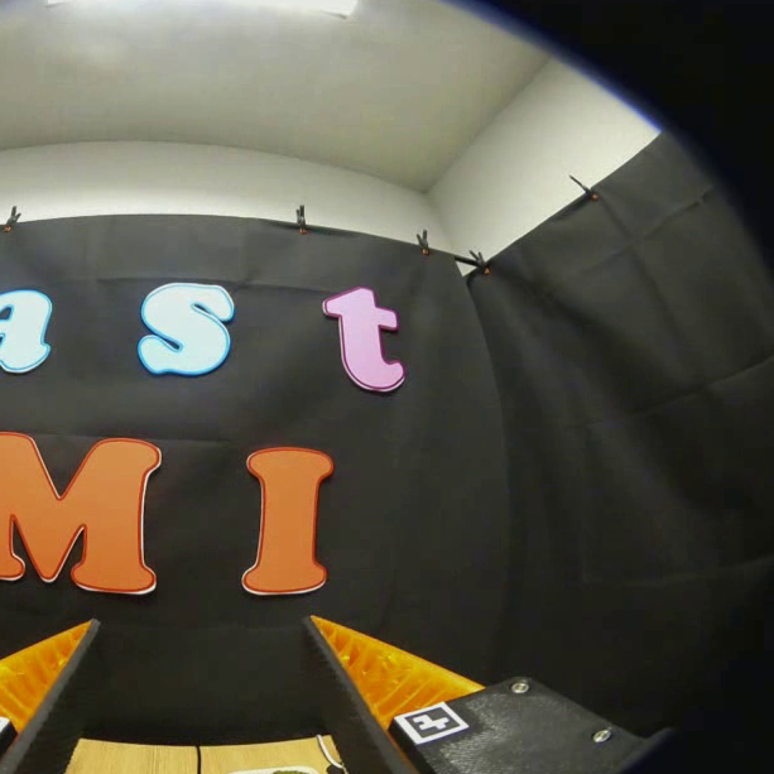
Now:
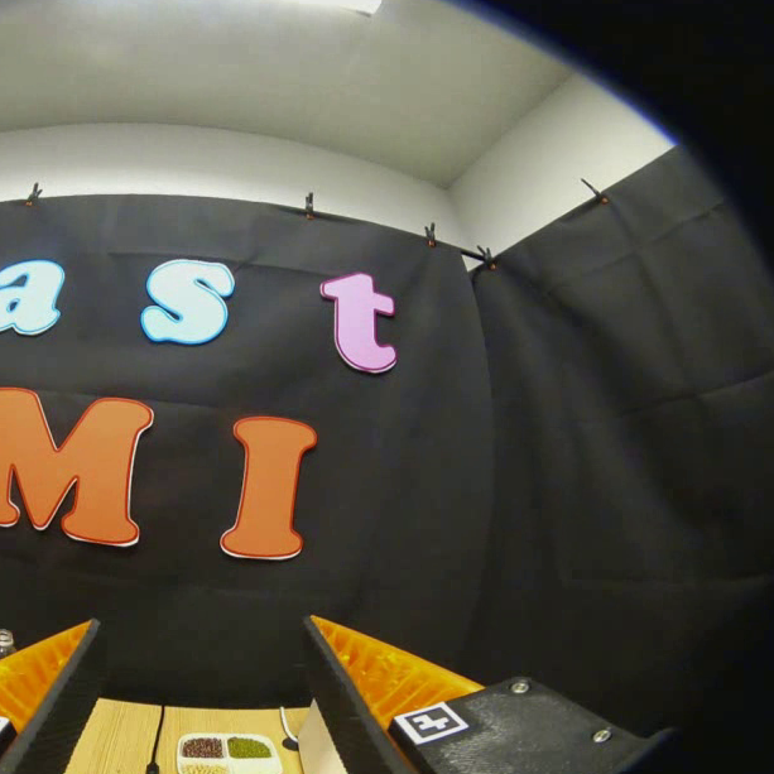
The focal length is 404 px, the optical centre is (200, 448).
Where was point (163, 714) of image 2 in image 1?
[199, 754]
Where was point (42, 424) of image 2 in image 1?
[41, 471]
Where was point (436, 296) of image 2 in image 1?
[435, 305]
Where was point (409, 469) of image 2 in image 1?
[427, 488]
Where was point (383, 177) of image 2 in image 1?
[361, 184]
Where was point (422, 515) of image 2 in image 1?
[443, 534]
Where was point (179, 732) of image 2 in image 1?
[221, 772]
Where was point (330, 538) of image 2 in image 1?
[353, 566]
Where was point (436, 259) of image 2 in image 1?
[432, 267]
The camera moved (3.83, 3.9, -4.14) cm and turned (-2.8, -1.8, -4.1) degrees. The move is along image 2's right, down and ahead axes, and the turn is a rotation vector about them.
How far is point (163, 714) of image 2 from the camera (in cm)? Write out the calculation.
In image 1: (199, 754)
Lens distortion: too large to triangulate
Depth by eye ~ 59.3 cm
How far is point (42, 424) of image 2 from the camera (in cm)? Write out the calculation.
In image 1: (41, 471)
Lens distortion: too large to triangulate
Depth by eye ~ 68.8 cm
